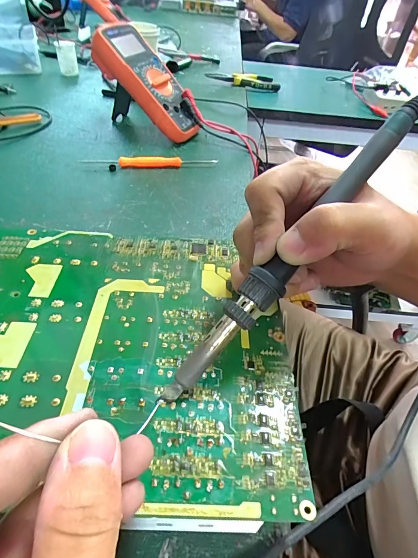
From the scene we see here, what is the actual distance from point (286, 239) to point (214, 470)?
0.12 meters

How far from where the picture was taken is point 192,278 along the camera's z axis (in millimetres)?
255

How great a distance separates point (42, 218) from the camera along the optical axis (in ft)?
1.16

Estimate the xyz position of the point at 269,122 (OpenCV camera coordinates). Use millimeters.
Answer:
(119, -305, 662)

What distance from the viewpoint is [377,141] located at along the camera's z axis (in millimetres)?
189

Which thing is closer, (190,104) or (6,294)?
(6,294)

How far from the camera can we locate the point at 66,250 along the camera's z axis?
0.27 meters

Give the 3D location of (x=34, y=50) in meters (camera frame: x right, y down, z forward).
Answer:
(-0.336, -0.439, 0.651)

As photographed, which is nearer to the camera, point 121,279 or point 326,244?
point 326,244

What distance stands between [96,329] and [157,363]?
1.83 inches

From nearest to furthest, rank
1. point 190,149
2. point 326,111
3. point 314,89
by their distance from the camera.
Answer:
point 190,149
point 326,111
point 314,89

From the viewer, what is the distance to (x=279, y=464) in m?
0.17

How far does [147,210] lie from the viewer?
0.37 m

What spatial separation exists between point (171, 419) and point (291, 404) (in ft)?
0.22

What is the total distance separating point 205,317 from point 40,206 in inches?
9.74

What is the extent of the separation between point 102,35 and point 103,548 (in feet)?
1.73

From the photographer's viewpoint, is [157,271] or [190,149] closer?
[157,271]

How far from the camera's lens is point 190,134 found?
0.49m

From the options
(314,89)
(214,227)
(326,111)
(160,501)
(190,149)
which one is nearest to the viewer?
(160,501)

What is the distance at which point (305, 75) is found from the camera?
837 mm

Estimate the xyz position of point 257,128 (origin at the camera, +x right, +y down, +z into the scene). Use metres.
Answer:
(0.090, -0.281, 0.631)

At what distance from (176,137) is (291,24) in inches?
74.05

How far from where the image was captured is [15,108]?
1.772 ft
